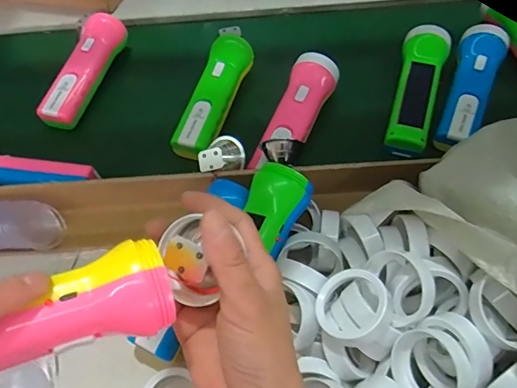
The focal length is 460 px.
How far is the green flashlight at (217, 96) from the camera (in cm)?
53.3
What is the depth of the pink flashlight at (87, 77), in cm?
56.9
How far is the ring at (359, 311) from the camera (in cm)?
33.3
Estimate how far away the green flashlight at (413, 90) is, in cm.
51.7
